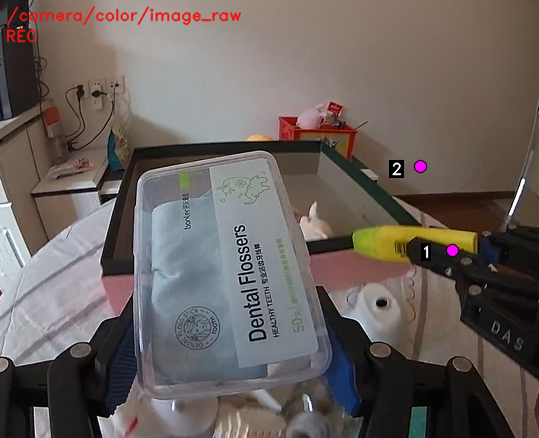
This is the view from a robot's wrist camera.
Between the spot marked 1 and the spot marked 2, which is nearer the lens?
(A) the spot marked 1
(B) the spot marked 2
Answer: A
